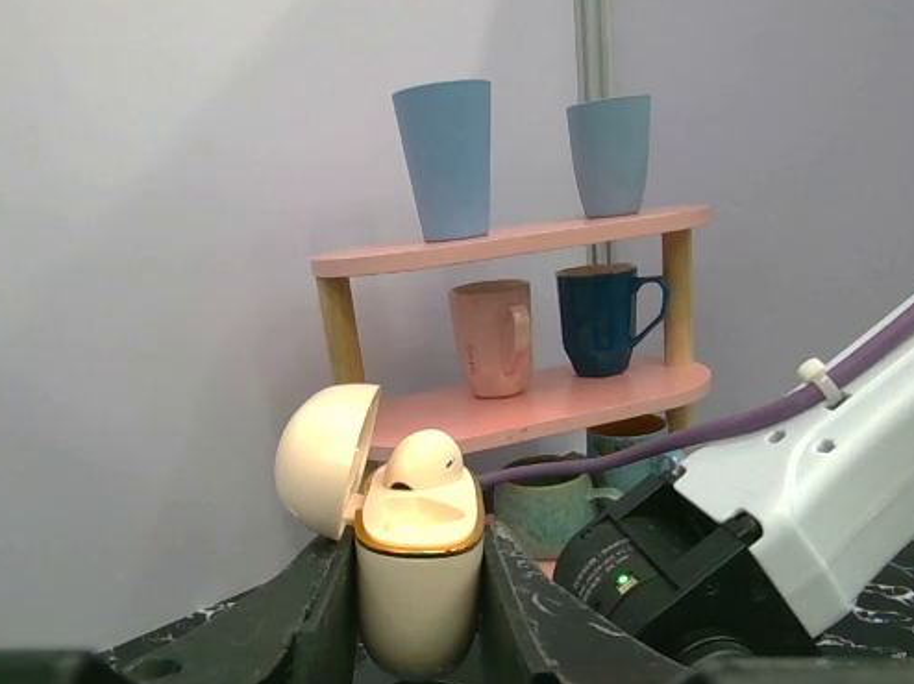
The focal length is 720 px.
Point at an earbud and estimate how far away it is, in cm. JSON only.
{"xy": [426, 463], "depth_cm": 12.8}
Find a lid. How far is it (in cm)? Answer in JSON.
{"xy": [322, 450], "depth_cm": 12.4}
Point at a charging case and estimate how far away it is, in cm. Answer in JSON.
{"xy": [417, 533], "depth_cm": 11.8}
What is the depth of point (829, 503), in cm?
22.6
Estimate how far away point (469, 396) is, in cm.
77.0
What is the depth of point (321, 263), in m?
0.628
